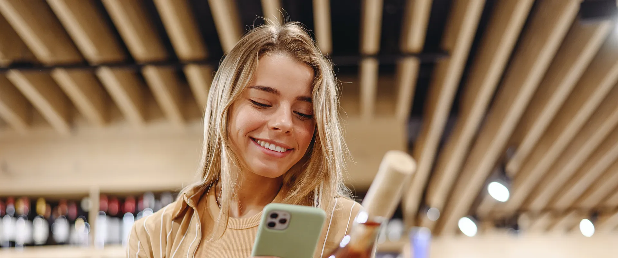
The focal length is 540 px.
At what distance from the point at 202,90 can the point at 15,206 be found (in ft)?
6.91

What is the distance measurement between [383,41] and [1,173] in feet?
11.1

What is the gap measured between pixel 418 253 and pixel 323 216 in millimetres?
6574

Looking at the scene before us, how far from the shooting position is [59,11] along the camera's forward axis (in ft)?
10.0

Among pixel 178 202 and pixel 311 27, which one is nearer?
pixel 178 202

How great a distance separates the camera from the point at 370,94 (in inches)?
160

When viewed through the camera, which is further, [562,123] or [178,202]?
[562,123]

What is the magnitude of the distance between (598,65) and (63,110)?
412 centimetres

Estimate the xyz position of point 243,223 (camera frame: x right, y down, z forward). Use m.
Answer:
(-0.14, 0.20, 1.12)

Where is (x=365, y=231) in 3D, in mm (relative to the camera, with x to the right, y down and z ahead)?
(82, 150, 785)

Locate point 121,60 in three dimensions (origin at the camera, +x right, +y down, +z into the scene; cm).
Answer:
(-128, -46, 365)

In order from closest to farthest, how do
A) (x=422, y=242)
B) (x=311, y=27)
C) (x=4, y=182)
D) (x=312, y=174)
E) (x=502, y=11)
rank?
1. (x=312, y=174)
2. (x=502, y=11)
3. (x=311, y=27)
4. (x=4, y=182)
5. (x=422, y=242)

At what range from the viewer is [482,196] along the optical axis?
710cm

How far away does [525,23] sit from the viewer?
140 inches

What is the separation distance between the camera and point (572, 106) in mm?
4156

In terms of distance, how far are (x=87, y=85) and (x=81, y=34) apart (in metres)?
0.95

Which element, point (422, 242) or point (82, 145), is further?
point (422, 242)

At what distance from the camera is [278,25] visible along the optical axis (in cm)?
129

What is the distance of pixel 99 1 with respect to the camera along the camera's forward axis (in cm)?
346

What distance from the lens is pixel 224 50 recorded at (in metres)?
3.62

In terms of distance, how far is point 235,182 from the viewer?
115 cm

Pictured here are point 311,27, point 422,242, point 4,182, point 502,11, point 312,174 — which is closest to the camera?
point 312,174

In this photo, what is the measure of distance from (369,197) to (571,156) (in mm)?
4901
